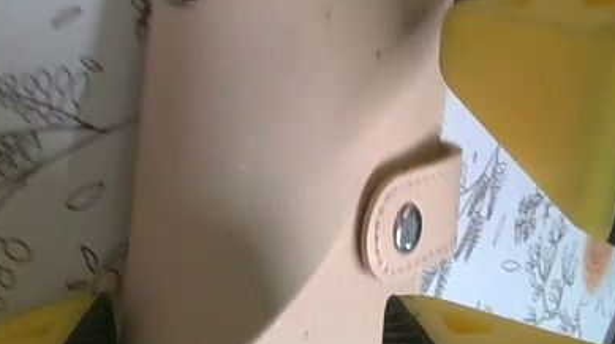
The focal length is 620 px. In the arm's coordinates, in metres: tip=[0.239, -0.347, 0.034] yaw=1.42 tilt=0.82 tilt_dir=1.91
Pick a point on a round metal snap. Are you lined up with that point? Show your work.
Round metal snap: at (410, 216)
Going straight down, the gripper lands at: (230, 314)
Offset right in the picture: about 0.045 m
Offset up in the picture: about 0.007 m
Picture right, in the arm's axes = (cos(yaw), sin(yaw)) = (cos(1.42), sin(1.42)) = (0.150, 0.989)
Picture up, in the arm's axes = (-sin(yaw), cos(yaw)) = (-0.989, 0.150)
Move = offset right * picture right + offset up * picture up = 0.045 * (0.150, 0.989) + 0.007 * (-0.989, 0.150) = (0.000, 0.046) m
New position = tip + move = (0.239, -0.347) + (0.000, 0.046) = (0.239, -0.301) m
Length of the move = sqrt(0.000^2 + 0.046^2) = 0.046 m
Lined up (within 0.02 m)? 0.046 >= 0.02, so no
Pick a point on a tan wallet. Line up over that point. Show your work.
Tan wallet: at (298, 188)
Going straight down, the gripper lands at: (230, 314)
Offset right in the picture: about 0.013 m
Offset up in the picture: about 0.018 m
Picture right, in the arm's axes = (cos(yaw), sin(yaw)) = (cos(1.42), sin(1.42)) = (0.150, 0.989)
Picture up, in the arm's axes = (-sin(yaw), cos(yaw)) = (-0.989, 0.150)
Move = offset right * picture right + offset up * picture up = 0.013 * (0.150, 0.989) + 0.018 * (-0.989, 0.150) = (-0.016, 0.016) m
New position = tip + move = (0.239, -0.347) + (-0.016, 0.016) = (0.223, -0.331) m
Length of the move = sqrt((-0.016)^2 + 0.016^2) = 0.023 m
Already lined up (within 0.02 m)? 0.023 >= 0.02, so no
